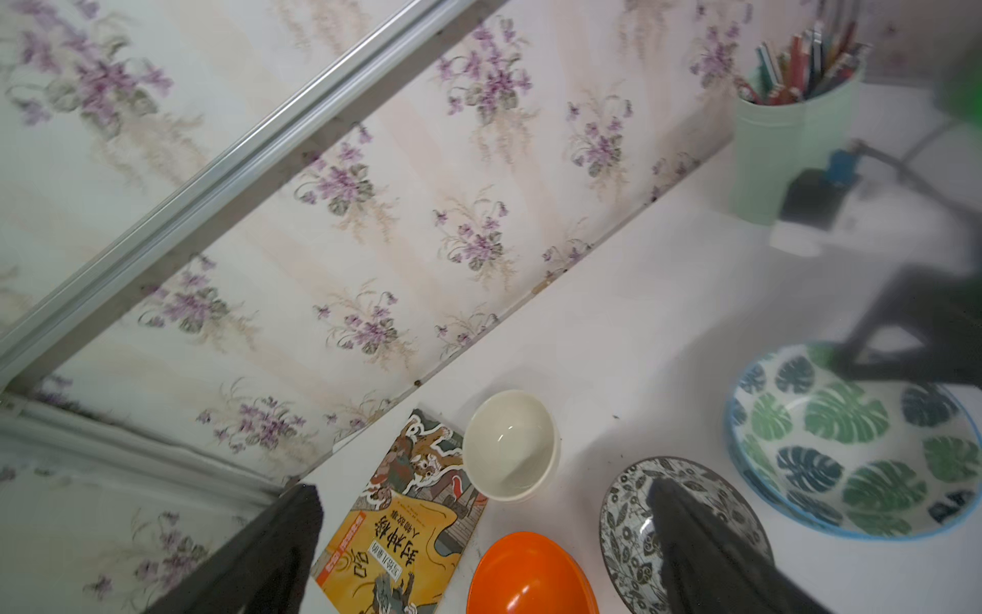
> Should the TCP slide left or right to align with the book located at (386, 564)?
Left.
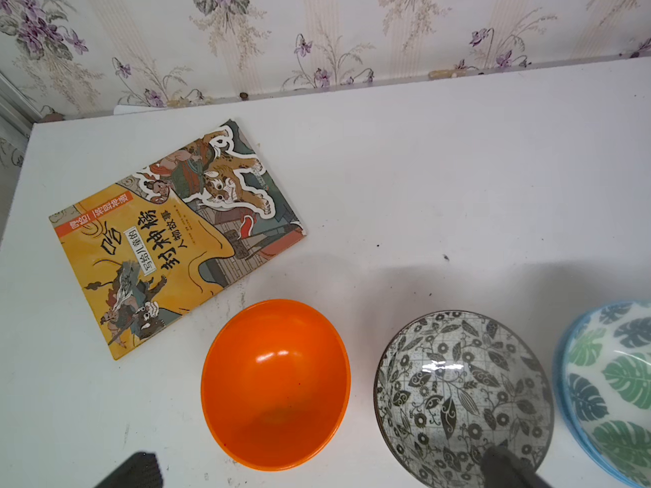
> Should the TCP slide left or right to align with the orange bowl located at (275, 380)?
Left.
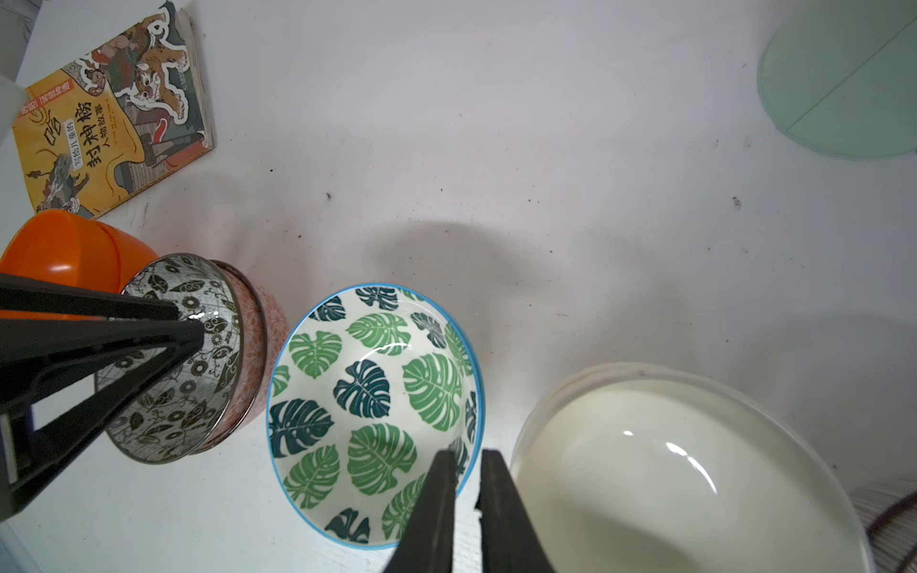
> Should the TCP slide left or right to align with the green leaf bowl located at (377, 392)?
Left.
